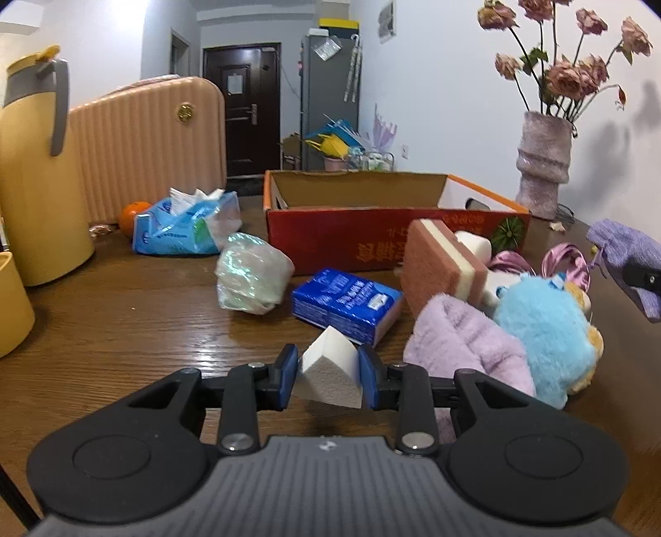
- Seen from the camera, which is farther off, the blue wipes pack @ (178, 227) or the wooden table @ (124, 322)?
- the blue wipes pack
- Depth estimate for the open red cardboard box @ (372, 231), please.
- 31 centimetres
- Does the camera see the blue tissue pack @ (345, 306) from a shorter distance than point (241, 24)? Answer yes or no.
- yes
